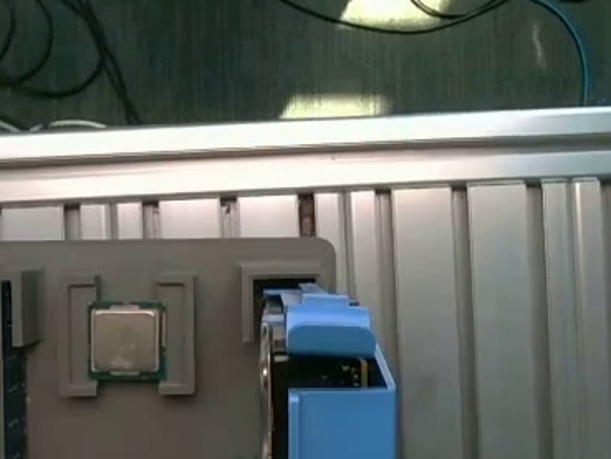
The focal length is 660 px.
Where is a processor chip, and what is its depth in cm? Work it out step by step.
Pixel: (125, 328)
Opposite edges: (127, 304), (127, 378)
Size in pixels = 378 - 304 = 74 px
Physical size ≈ 3.6 cm
Depth = focal length * physical size / size in pixels = 660 * 3.6 / 74 = 32.1 cm
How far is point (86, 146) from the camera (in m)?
0.331
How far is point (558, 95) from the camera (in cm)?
119.1
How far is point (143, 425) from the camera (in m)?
0.326
